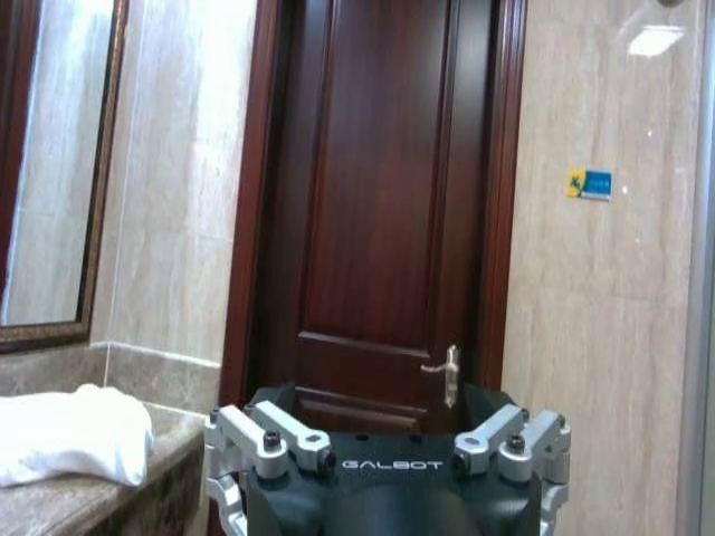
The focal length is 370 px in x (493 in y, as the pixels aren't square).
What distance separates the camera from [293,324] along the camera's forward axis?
3.826 ft

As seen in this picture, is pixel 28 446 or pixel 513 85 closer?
pixel 28 446

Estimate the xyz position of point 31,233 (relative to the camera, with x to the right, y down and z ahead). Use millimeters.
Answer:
(-1044, -84, 1120)

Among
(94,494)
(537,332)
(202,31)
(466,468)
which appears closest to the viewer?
(466,468)

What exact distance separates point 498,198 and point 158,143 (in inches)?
41.17

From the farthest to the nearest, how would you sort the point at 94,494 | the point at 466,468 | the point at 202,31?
1. the point at 202,31
2. the point at 94,494
3. the point at 466,468

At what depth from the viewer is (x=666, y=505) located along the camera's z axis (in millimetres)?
975

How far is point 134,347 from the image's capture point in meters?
1.082

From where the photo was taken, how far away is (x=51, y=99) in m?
1.149

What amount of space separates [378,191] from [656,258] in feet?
2.647

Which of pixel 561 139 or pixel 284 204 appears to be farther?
pixel 284 204

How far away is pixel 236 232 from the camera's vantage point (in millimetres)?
1075

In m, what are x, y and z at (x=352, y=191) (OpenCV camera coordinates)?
(-0.041, -0.192, 1.178)

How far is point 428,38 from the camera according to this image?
3.903 ft

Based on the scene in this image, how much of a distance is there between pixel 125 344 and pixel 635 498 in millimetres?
1493

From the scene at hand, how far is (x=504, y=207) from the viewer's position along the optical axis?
1.026m

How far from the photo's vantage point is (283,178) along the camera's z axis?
1.195m

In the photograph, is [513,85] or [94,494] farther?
[513,85]

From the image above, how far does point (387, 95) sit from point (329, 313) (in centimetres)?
56.5

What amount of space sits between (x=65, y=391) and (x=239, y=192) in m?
0.604

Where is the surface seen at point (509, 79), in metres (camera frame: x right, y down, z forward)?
(0.420, -0.414, 1.049)

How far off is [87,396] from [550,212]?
1219 millimetres

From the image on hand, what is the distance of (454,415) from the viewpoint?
3.614ft
